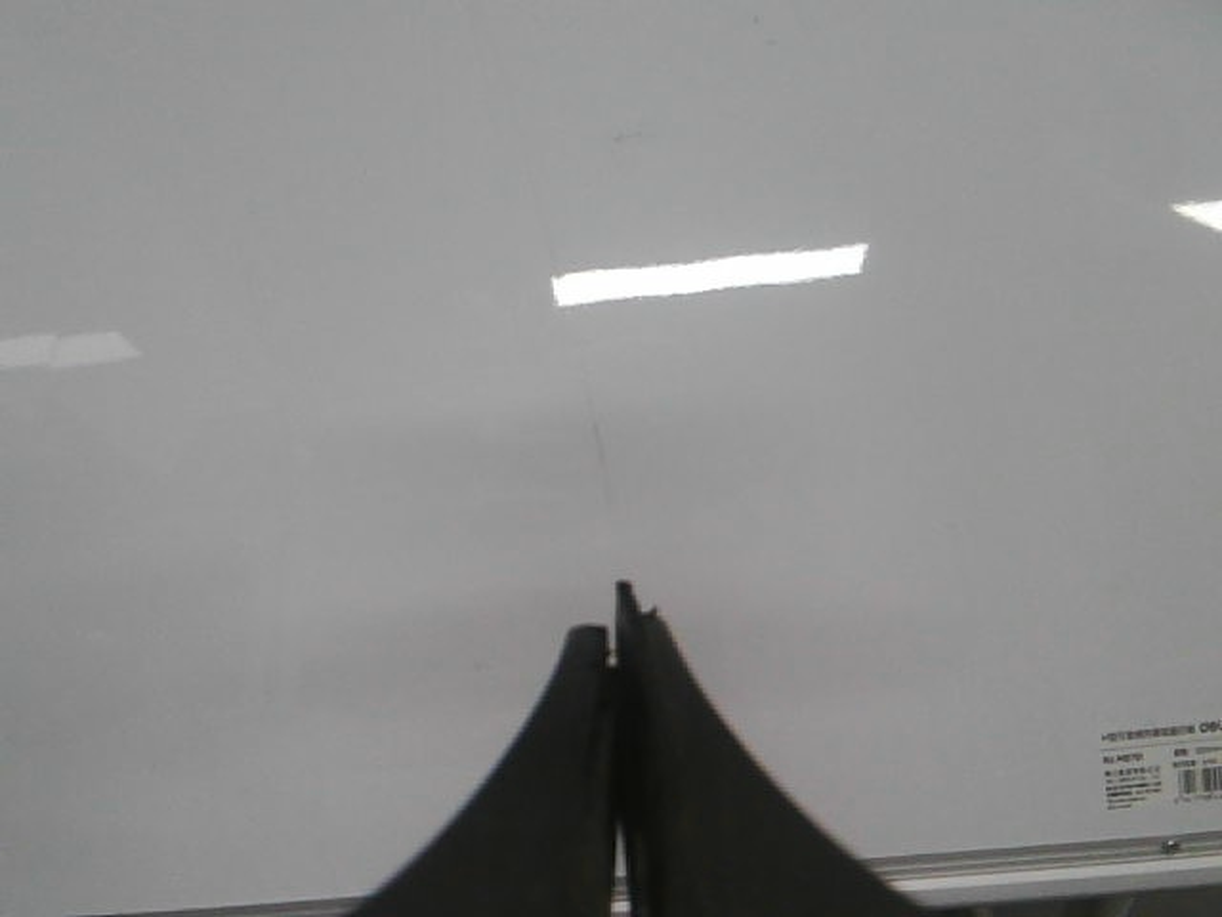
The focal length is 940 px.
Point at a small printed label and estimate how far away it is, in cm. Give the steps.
Location: (1163, 770)
Edge pixels: (1159, 726), (1166, 801)
Span in the image = sqrt((1166 - 1159)^2 + (801 - 726)^2) = 75 px
Physical span ≈ 2.7 cm
Distance = focal length * physical span / span in the image = 940 * 2.7 / 75 = 33.8 cm
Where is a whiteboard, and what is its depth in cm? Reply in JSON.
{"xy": [289, 575], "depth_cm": 32.5}
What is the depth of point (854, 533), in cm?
31.6
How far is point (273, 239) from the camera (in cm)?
31.0
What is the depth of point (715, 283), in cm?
30.5
